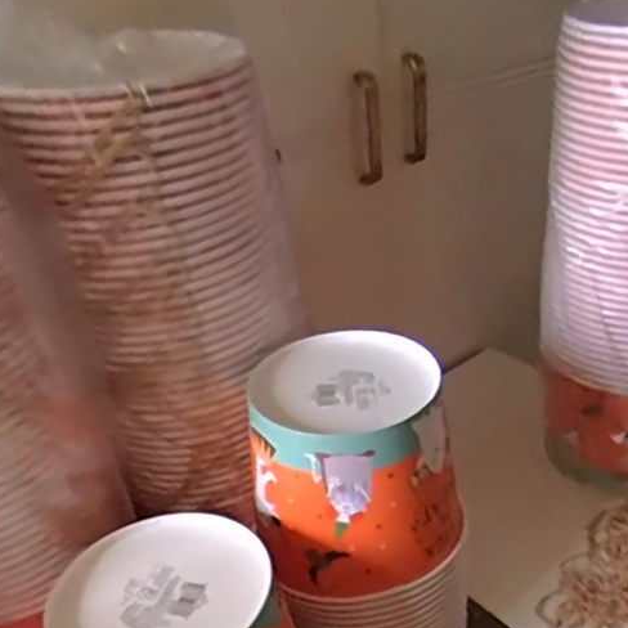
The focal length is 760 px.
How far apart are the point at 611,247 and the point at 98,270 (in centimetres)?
39.9

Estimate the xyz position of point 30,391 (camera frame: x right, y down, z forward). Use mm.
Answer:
(-163, 48, 463)

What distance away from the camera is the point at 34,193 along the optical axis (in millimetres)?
482

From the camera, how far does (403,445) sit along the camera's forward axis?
1.551 ft

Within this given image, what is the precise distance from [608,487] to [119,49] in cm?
59.8

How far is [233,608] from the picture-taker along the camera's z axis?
432 millimetres

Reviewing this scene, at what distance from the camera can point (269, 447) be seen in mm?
493

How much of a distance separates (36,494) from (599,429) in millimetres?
499

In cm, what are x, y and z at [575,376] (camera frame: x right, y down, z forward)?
(24.9, 5.9, 69.7)

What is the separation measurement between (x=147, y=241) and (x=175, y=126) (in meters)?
0.070

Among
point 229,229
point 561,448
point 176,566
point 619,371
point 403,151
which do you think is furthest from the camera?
point 403,151

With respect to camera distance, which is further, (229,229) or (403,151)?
(403,151)

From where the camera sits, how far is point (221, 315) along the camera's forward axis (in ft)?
1.759

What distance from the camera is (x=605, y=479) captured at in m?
0.755

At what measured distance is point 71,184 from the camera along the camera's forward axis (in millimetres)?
475

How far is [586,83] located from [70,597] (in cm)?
51.9

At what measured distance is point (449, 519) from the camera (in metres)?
0.534

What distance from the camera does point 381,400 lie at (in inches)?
19.87

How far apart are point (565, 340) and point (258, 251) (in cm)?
31.6

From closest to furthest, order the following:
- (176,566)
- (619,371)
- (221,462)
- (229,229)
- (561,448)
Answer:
(176,566), (229,229), (221,462), (619,371), (561,448)

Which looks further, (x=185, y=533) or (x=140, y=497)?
(x=140, y=497)

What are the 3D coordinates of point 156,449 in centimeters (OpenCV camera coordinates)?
(-11.4, 10.2, 56.6)

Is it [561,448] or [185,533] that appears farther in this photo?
[561,448]
